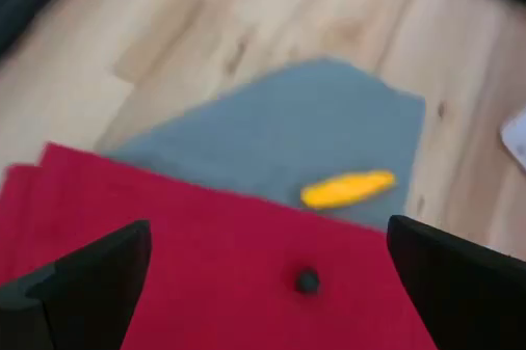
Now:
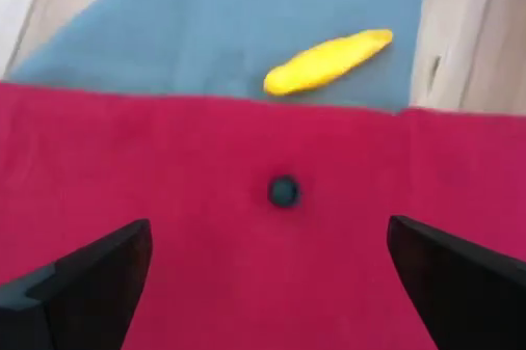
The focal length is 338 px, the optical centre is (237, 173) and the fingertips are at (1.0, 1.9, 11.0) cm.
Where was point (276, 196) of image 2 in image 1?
[303, 284]
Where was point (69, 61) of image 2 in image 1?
[156, 150]
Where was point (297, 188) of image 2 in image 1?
[319, 281]
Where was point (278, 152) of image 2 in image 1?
[306, 249]
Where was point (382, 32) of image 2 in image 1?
[386, 175]
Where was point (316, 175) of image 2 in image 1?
[334, 273]
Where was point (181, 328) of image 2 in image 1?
out of view
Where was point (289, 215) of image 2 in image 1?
[309, 301]
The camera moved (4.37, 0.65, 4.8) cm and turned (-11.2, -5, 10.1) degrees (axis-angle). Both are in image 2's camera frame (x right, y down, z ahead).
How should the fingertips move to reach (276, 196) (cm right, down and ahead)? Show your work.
Same point in image 1: (303, 284)
Lens distortion: small
Without the rotation = (303, 284) rotated by (11.2, 5, -10.1) degrees = (343, 201)
Disparity in x = 343 - 276 = 67 px
Pixels from centre = 343 - 237 = 106 px
Depth = (focal length * move right - pixels from centre * move ahead) / disparity = (338 * 4.37 - 106 * 4.8) / 67 = (1477.06 - 508.8) / 67 = 968.26 / 67 = 14.5 cm
Right of the camera = (x - centre x) * depth / focal length = (276 - 237) * 14.5 / 338 = 1.7 cm
Down from the camera = (y - centre y) * depth / focal length = (196 - 173) * 14.5 / 338 = 1.0 cm
Offset = (right, down, depth) - fingertips = (1.7, 1.0, 14.5) - (1.0, 1.9, 11.0) = (0.7, -0.9, 3.5) cm
Would the fingertips close on that exact spot? no
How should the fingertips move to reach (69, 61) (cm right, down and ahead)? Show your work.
Same point in image 1: (156, 150)
Lens distortion: small
Without the rotation = (156, 150) rotated by (11.2, 5, -10.1) degrees = (176, 96)
Disparity in x = 176 - 69 = 107 px
Pixels from centre = 176 - 237 = -61 px
Depth = (focal length * move right - pixels from centre * move ahead) / disparity = (338 * 4.37 - (-61) * 4.8) / 107 = (1477.06 - (-292.8)) / 107 = 1769.86 / 107 = 16.5 cm
Right of the camera = (x - centre x) * depth / focal length = (69 - 237) * 16.5 / 338 = -8.2 cm
Down from the camera = (y - centre y) * depth / focal length = (61 - 173) * 16.5 / 338 = -5.5 cm
Offset = (right, down, depth) - fingertips = (-8.2, -5.5, 16.5) - (1.0, 1.9, 11.0) = (-9.2, -7.4, 5.5) cm
Would the fingertips close on that exact spot? no
